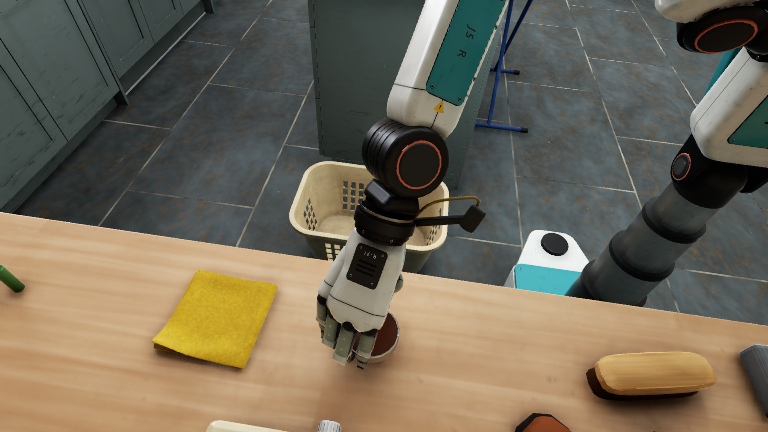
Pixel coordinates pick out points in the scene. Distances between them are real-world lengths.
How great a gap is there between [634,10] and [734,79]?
12.117 ft

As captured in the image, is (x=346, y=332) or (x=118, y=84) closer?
(x=346, y=332)

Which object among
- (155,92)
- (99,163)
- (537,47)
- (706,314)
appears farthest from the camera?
(537,47)

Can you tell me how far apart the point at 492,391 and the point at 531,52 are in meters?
2.966

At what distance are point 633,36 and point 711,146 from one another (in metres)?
3.184

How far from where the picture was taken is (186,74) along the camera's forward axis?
2546mm

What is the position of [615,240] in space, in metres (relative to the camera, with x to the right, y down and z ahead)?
(0.559, 0.059, 1.007)

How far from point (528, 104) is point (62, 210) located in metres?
2.482

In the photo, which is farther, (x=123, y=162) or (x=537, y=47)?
(x=537, y=47)

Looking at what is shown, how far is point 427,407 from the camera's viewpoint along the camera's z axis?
500 mm

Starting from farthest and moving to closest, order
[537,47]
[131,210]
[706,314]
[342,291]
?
[537,47]
[131,210]
[706,314]
[342,291]

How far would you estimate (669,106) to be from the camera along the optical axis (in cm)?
261.9

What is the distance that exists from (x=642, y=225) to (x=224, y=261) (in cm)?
84.9

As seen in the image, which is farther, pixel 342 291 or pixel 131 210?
pixel 131 210

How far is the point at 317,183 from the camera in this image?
1733 mm

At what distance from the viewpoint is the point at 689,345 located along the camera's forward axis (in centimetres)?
57.3

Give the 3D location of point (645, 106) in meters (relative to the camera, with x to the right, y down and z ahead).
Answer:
(1.633, -0.684, 2.604)

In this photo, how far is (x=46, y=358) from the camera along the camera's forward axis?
51.2 cm

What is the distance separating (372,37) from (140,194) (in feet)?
4.128

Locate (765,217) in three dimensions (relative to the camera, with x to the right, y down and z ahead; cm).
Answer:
(185.5, 0.7, 202.7)

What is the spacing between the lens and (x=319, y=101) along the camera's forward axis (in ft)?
5.757

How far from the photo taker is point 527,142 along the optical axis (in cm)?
230.2

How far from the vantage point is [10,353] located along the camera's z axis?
1.686 feet
